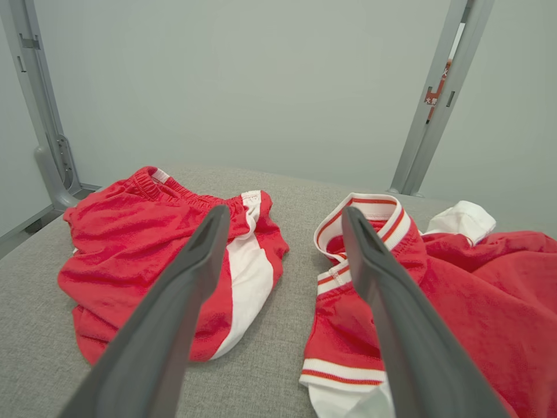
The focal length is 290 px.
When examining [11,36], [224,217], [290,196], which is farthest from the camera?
[11,36]

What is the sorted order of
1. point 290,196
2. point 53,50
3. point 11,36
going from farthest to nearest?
point 53,50 > point 11,36 > point 290,196

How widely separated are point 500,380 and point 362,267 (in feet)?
0.51

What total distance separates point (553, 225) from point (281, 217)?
0.42 meters

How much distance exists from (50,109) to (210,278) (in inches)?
37.53

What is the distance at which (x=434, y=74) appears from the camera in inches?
23.55

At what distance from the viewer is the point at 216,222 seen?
93mm

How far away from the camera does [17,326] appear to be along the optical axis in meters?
0.21

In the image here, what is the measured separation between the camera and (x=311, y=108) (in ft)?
2.21

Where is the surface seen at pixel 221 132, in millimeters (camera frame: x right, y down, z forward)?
(-150, -202, 739)

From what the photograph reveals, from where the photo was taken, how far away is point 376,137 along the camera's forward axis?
0.69 metres

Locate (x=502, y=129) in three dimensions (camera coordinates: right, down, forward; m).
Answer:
(0.513, -0.182, 0.631)

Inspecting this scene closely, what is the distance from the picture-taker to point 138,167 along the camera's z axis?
83.4 cm

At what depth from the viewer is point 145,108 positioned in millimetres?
736

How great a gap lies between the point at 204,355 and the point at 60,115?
91.0cm

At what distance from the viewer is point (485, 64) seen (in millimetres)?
573

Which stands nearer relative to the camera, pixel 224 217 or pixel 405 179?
pixel 224 217

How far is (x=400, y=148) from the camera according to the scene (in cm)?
69.2

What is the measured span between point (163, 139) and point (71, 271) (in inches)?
24.99

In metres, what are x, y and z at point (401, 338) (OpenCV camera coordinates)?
(0.027, 0.028, 0.062)

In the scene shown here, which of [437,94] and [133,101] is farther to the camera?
[133,101]

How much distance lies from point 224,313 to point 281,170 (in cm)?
60.5

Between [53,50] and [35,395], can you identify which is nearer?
[35,395]
